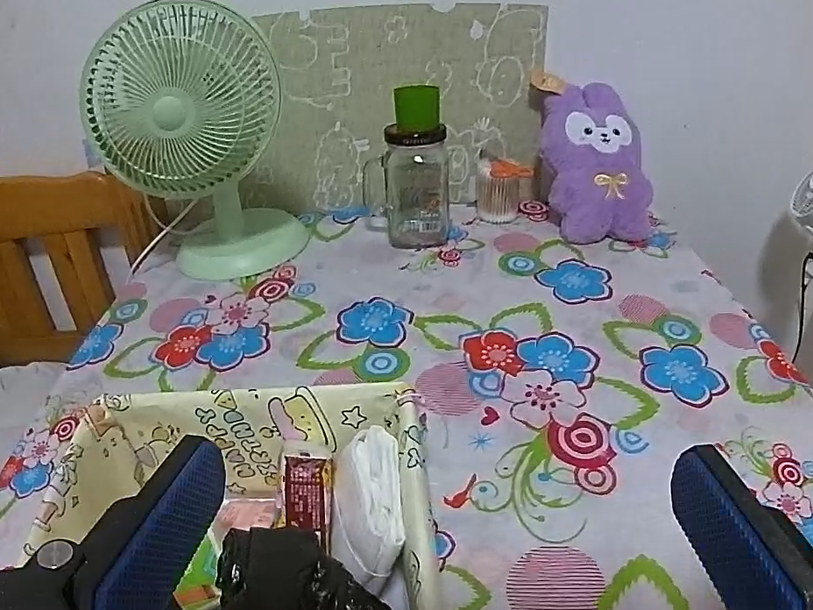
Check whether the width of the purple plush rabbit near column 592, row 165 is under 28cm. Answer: Yes.
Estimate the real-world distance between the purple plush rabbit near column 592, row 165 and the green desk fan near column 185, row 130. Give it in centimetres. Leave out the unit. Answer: 46.4
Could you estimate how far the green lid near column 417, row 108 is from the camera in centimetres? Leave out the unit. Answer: 57.8
